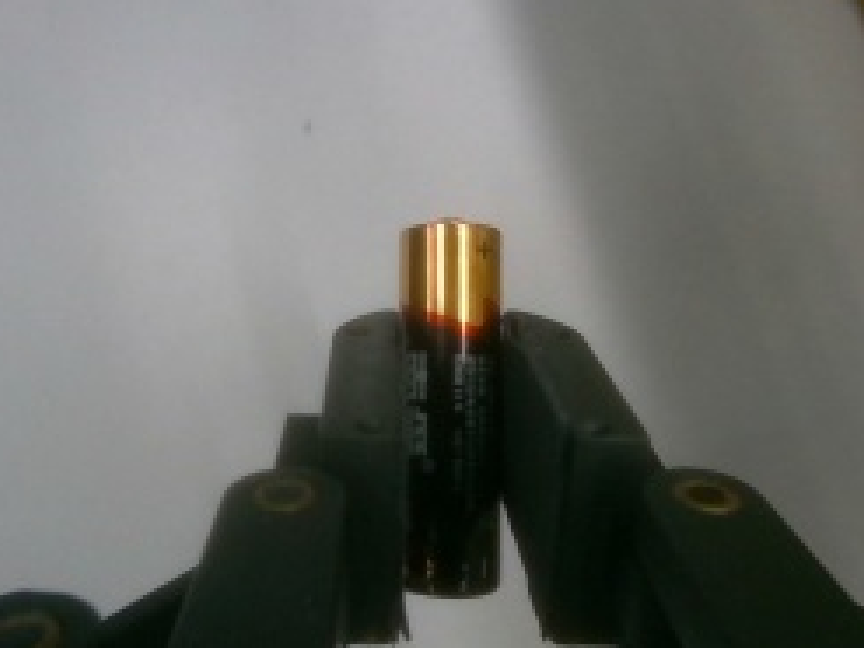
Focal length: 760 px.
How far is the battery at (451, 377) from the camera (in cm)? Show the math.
Actual span ≈ 4.7 cm
Opposite edges: (451, 222), (451, 597)
Apparent span = 597 - 222 = 375 px
Distance = focal length · actual span / apparent span = 760 · 4.7 / 375 = 9.5 cm
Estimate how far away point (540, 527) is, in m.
0.079
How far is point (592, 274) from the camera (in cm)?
18.1
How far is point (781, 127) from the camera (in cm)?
19.5
